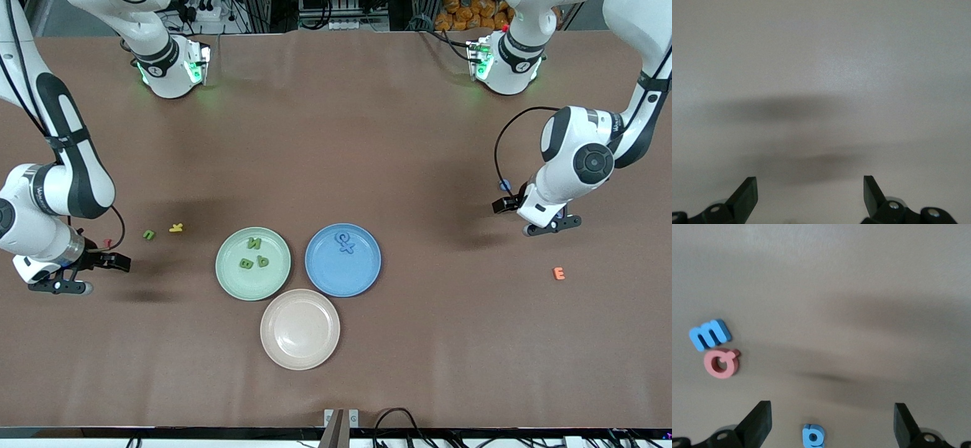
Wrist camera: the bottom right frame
Q1. Compute the distance along the gripper's forward axis from the finger tips to the blue letter located at (x=813, y=438). In millimetres, please. No need to be exact. Tell me briefly.
A1. 69 millimetres in the pointing direction.

Q2. Determine the vertical component, in the gripper camera image, of the blue letter located at (x=813, y=438)'s offset from the gripper's pointing line. In millimetres, please. No need to be exact. Tell me briefly.
A2. 65 millimetres down relative to the gripper axis.

Q3. How far to the left or right of where the gripper is pointing is the blue letter located at (x=813, y=438), in millimetres? No need to be exact. Tell me briefly.
A3. Looks like 27 millimetres to the left.

